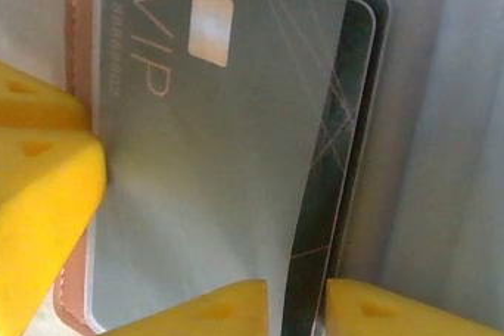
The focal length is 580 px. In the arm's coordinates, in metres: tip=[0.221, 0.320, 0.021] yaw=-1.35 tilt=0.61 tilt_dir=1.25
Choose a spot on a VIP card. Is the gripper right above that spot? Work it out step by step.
VIP card: pixel (206, 142)
Spot straight below the gripper: (301, 306)
Offset right in the image: about -0.018 m
Offset up in the image: about 0.026 m
Image right, in the arm's axes = (cos(yaw), sin(yaw)) = (cos(-1.35), sin(-1.35)) = (0.219, -0.976)
Image up, in the arm's axes = (-sin(yaw), cos(yaw)) = (0.976, 0.219)
Move = offset right * image right + offset up * image up = -0.018 * (0.219, -0.976) + 0.026 * (0.976, 0.219) = (0.021, 0.023) m
Target = tip + move = (0.221, 0.320) + (0.021, 0.023) = (0.242, 0.343) m
Length of the move = sqrt(0.021^2 + 0.023^2) = 0.031 m
Lined up (within 0.02 m)? 0.031 >= 0.02, so no
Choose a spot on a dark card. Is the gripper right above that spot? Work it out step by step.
Dark card: pixel (341, 156)
Spot straight below the gripper: (301, 306)
Offset right in the image: about 0.007 m
Offset up in the image: about 0.026 m
Image right, in the arm's axes = (cos(yaw), sin(yaw)) = (cos(-1.35), sin(-1.35)) = (0.219, -0.976)
Image up, in the arm's axes = (-sin(yaw), cos(yaw)) = (0.976, 0.219)
Move = offset right * image right + offset up * image up = 0.007 * (0.219, -0.976) + 0.026 * (0.976, 0.219) = (0.027, -0.001) m
Target = tip + move = (0.221, 0.320) + (0.027, -0.001) = (0.248, 0.319) m
Length of the move = sqrt(0.027^2 + (-0.001)^2) = 0.027 m
Lined up (within 0.02 m)? 0.027 >= 0.02, so no
